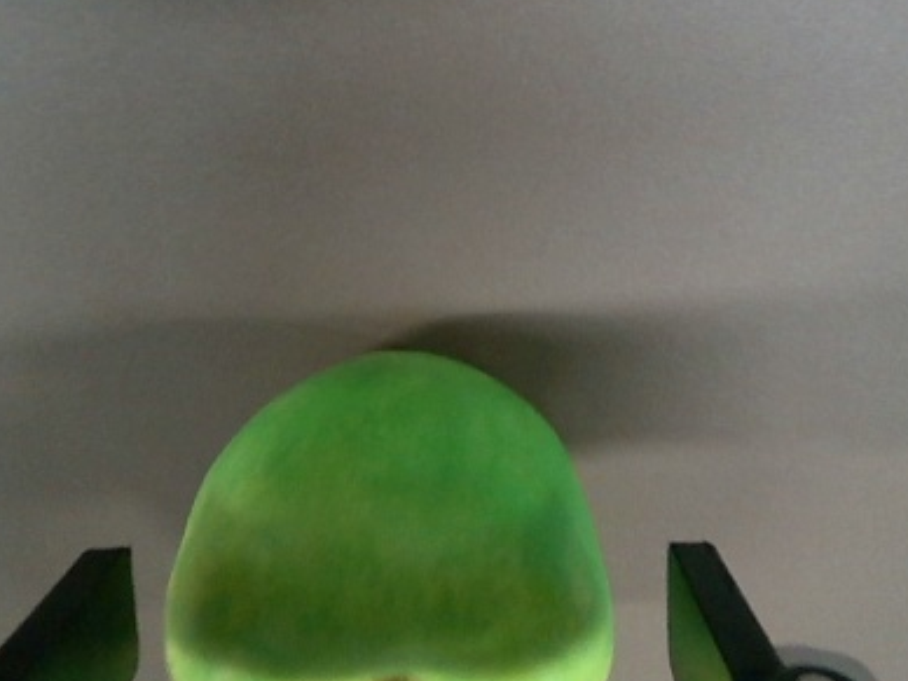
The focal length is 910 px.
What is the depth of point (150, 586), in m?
0.23
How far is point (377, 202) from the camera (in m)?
0.18
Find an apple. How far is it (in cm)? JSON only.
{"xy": [391, 602], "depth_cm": 13.8}
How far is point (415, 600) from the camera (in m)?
0.14
